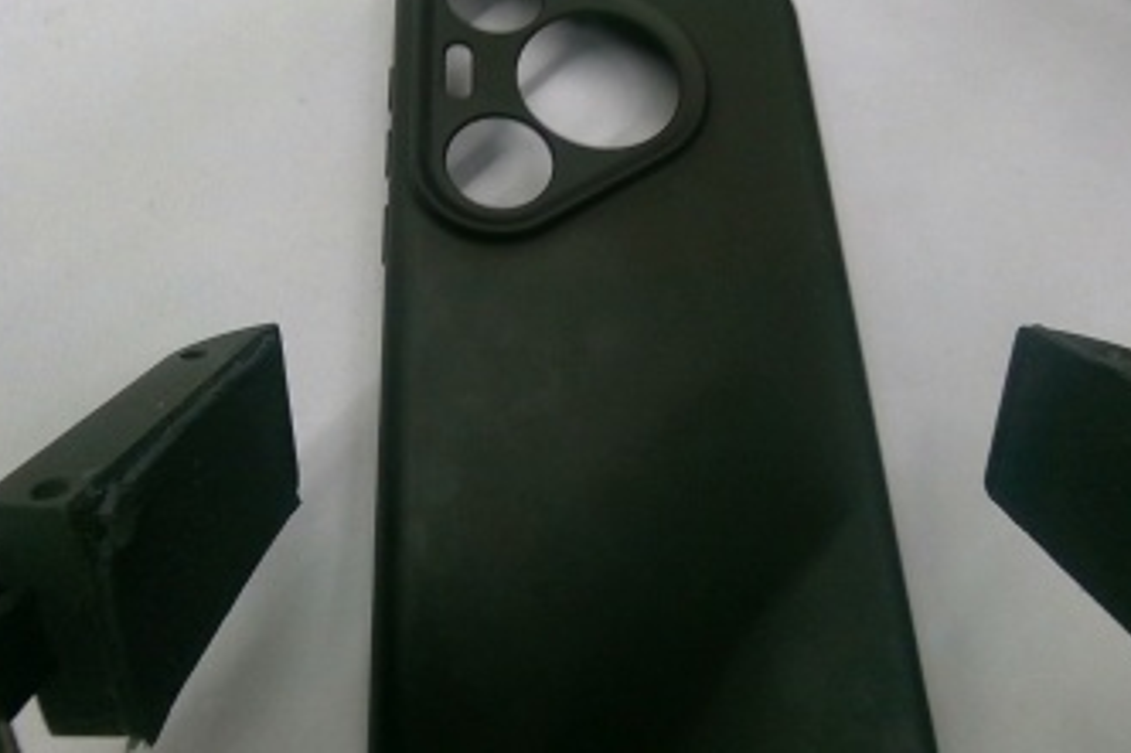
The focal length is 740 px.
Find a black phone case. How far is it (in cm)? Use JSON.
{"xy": [645, 601], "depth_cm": 10.5}
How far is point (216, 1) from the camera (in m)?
0.141
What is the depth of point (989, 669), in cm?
11.6
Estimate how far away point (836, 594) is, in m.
0.108
